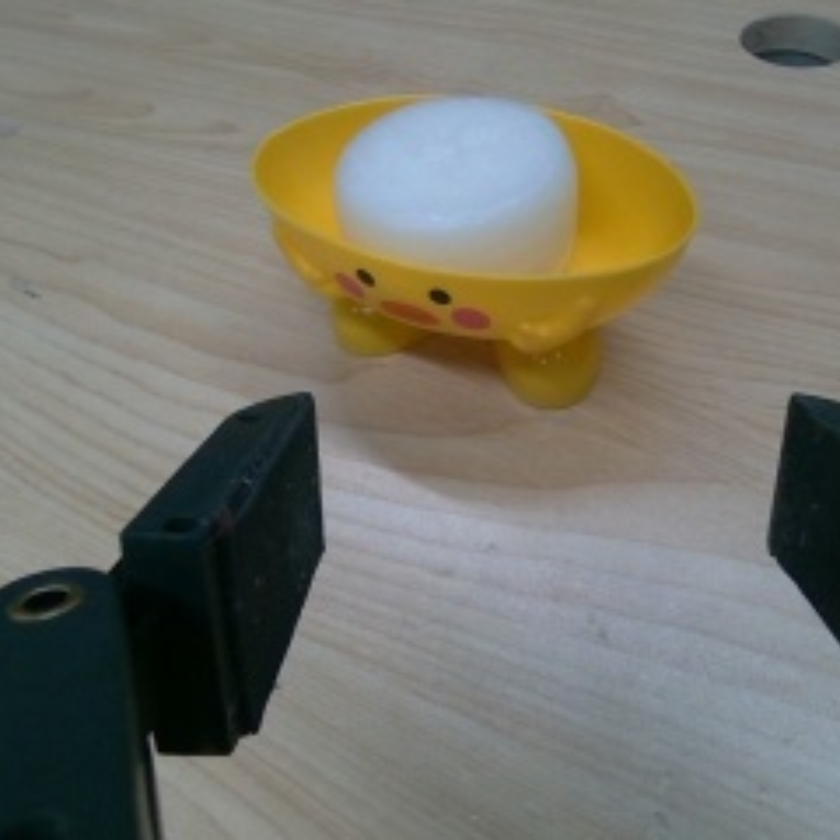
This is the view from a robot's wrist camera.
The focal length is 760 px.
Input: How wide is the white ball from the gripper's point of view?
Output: 6.2 cm
